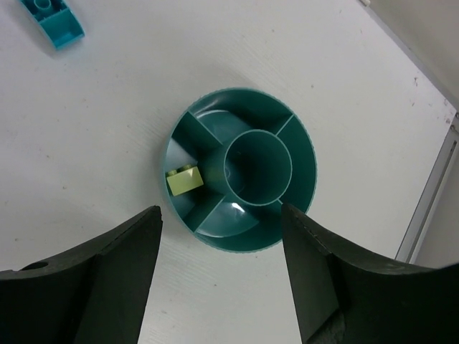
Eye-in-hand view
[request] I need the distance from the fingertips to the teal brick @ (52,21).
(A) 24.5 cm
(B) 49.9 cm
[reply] A
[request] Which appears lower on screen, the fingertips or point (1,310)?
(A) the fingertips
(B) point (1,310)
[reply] B
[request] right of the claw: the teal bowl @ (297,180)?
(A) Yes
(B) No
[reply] A
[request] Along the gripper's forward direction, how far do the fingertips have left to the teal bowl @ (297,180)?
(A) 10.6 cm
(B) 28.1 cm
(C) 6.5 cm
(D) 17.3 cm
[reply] A
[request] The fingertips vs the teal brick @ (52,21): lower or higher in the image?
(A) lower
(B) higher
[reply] A
